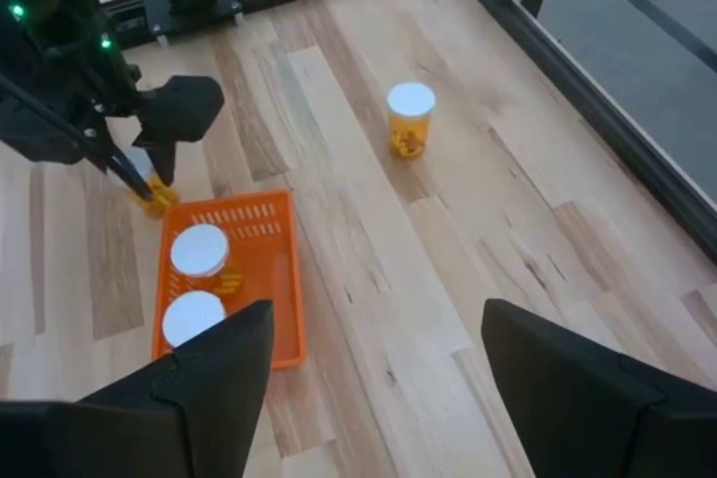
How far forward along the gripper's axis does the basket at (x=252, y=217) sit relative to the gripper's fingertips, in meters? Around 0.279 m
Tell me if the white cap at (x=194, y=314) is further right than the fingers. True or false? False
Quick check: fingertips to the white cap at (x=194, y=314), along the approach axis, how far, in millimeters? Around 179 mm
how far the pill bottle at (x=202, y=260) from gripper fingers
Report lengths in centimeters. Around 25.2 cm
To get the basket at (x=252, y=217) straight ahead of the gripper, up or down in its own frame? Down
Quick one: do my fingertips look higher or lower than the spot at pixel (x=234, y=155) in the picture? Lower
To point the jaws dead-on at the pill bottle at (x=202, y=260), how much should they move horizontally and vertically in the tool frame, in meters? 0.116 m to the left, 0.076 m down
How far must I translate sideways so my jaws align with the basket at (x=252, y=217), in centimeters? 8.9 cm to the left
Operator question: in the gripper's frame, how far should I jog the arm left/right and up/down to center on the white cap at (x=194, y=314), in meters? 0.116 m to the left, 0.104 m down
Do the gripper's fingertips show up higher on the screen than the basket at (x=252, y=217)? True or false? False
